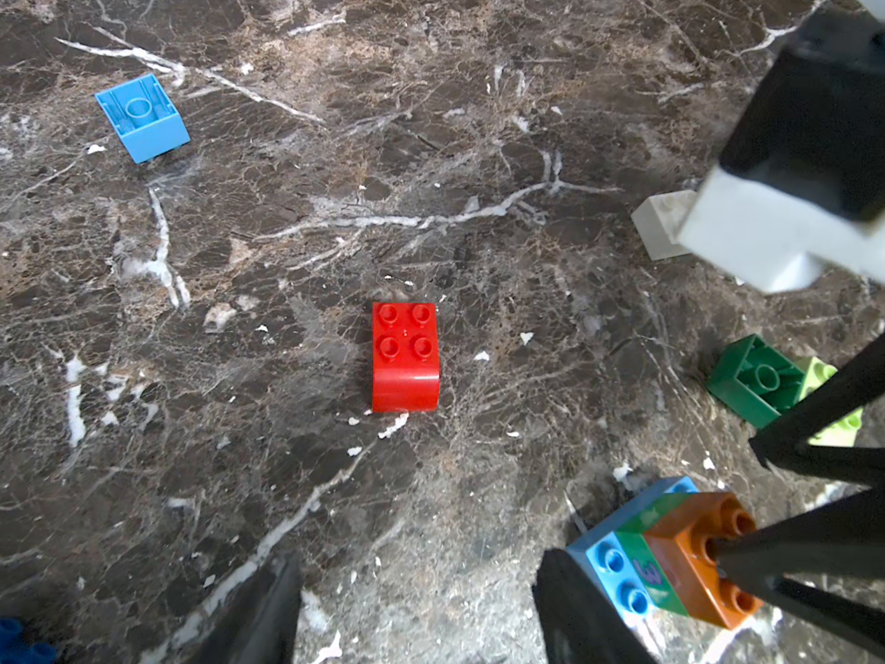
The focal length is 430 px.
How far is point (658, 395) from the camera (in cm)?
23.5
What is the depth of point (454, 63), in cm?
30.2
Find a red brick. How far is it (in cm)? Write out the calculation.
Pixel: (406, 355)
Endpoints: (372, 357), (439, 357)
Apparent size = 439 − 372 = 67 px
True size ≈ 3.1 cm
Depth = focal length × true size / apparent size = 430 × 3.1 / 67 = 19.9 cm
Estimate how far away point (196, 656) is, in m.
0.065
